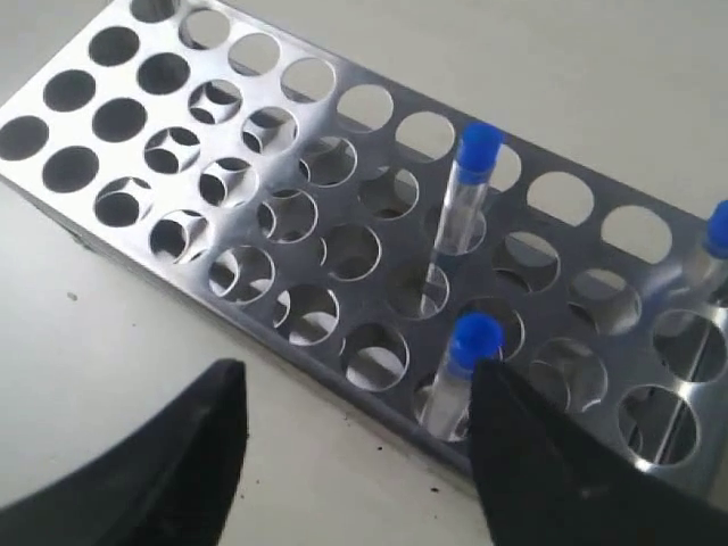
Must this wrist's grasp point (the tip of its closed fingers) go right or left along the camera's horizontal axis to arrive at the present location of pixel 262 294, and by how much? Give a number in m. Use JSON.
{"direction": "left", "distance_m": 0.032}

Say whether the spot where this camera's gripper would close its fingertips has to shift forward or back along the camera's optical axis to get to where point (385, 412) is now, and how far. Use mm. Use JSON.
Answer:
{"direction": "forward", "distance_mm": 44}

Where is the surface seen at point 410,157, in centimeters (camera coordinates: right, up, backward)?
(1.7, 3.3, -20.4)

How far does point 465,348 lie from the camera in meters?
0.138

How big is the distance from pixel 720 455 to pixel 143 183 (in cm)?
20.0

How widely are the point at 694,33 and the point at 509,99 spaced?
116mm

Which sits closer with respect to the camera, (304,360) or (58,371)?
(304,360)

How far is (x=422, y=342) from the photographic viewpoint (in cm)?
17.3

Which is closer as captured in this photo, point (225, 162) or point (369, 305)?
point (369, 305)

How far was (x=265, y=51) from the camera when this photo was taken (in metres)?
0.337

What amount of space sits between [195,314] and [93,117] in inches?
4.02

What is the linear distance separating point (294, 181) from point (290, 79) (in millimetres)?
147

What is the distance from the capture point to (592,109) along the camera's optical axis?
307mm

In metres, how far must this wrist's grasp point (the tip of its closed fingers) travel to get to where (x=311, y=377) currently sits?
0.054

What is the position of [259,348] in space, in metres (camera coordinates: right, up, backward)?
(-0.033, -0.032, -0.182)

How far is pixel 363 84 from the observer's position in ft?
0.704

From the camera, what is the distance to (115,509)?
0.065m

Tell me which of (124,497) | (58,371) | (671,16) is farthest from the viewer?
(671,16)

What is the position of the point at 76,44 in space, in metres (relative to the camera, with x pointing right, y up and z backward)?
(-0.116, 0.083, -0.231)

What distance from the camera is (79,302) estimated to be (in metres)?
0.279

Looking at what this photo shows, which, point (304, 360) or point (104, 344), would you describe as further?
point (104, 344)

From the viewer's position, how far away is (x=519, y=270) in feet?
0.610

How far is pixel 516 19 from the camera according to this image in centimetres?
33.6

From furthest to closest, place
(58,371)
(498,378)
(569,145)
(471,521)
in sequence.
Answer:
(569,145), (58,371), (471,521), (498,378)

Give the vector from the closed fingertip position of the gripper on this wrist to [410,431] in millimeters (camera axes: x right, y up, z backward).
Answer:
(14, -21, -41)

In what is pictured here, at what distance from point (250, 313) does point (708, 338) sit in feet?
0.456

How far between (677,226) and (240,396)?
0.147 meters
